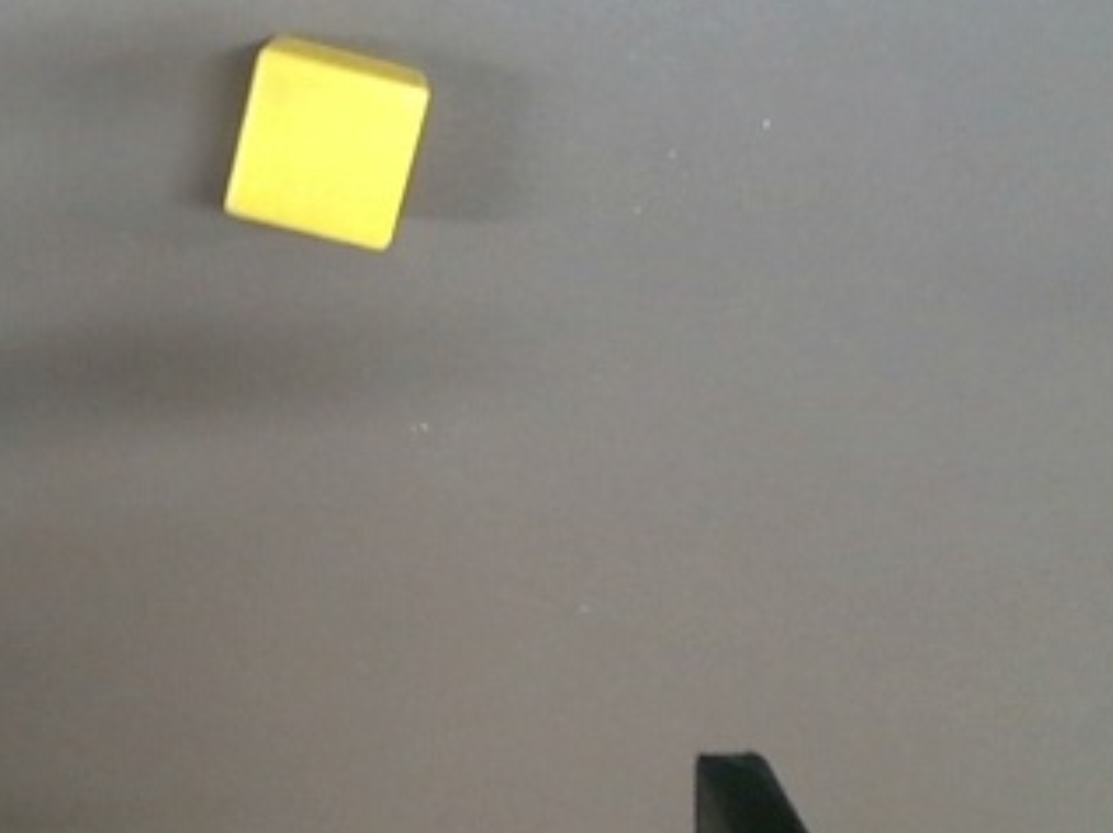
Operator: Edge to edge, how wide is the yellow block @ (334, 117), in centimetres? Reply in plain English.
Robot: The width across the yellow block @ (334, 117) works out to 5.0 cm.
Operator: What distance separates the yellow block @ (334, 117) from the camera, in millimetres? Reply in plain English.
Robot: The camera sees the yellow block @ (334, 117) at a depth of 396 mm.
